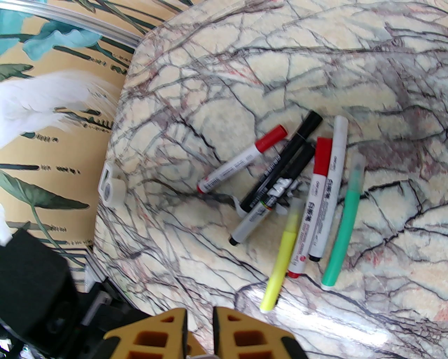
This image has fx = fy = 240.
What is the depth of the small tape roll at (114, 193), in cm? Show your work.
Real size: about 6.7 cm
Opposite edges: (109, 207), (117, 178)
Apparent size = sqrt((117 - 109)^2 + (207 - 178)^2) = 30 px
Depth = focal length * real size / apparent size = 240 * 6.7 / 30 = 53.6 cm
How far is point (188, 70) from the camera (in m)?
0.408
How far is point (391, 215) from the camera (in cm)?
15.7
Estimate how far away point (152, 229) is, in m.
0.420
